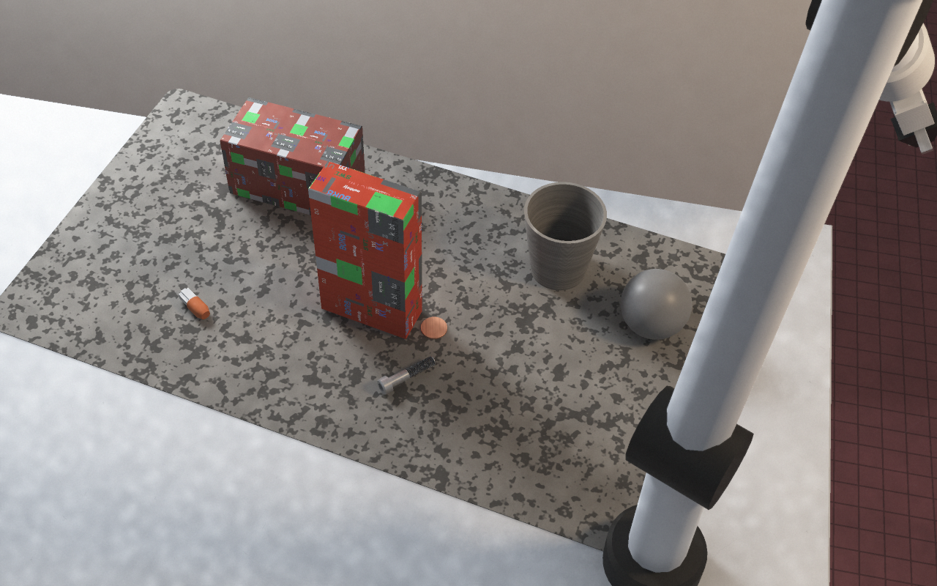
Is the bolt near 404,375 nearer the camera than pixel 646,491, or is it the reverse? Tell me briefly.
Pixel 646,491 is closest.
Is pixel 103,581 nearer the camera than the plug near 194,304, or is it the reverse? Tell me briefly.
Pixel 103,581 is closest.
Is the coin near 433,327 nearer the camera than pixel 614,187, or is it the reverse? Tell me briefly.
The coin near 433,327 is closest.
